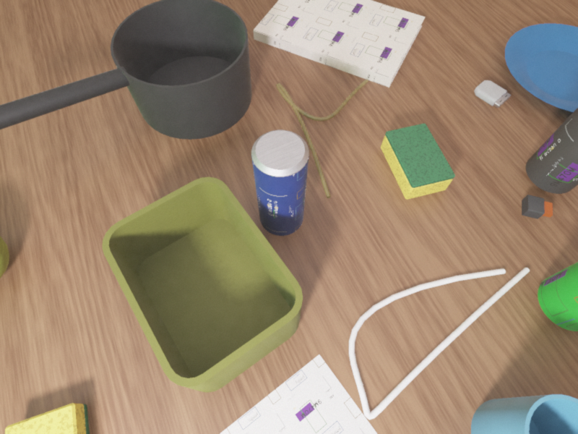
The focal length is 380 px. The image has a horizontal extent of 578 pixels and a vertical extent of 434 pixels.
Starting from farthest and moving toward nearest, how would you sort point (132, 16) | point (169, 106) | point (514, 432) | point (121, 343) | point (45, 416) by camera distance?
point (132, 16), point (169, 106), point (121, 343), point (45, 416), point (514, 432)

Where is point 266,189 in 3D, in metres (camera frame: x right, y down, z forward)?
(-0.022, -0.026, 0.361)

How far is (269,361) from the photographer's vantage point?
38.4 cm

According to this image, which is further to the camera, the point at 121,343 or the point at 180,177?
the point at 180,177

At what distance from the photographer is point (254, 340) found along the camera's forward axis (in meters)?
0.31

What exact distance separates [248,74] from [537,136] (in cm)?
40.9

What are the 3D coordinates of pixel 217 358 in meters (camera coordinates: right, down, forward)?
(-0.073, 0.144, 0.382)

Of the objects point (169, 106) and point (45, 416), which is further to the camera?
point (169, 106)

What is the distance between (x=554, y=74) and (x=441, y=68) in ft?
0.56

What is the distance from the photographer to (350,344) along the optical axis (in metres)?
0.39

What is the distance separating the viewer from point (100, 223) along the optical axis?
1.497 ft

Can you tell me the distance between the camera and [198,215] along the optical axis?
0.43 metres

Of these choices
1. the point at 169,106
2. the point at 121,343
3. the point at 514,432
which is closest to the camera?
the point at 514,432

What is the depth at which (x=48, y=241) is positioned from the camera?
1.459ft

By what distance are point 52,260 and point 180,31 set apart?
0.36m

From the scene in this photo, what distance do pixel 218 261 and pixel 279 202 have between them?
0.11 metres

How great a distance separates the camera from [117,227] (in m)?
0.36

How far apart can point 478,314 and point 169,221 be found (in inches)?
13.62

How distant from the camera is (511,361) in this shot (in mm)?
386

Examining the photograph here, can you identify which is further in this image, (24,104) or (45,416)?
(24,104)

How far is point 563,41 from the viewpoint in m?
0.60

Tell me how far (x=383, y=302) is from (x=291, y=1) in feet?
1.70

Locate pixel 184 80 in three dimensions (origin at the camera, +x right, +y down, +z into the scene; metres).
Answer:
(-0.156, -0.204, 0.563)
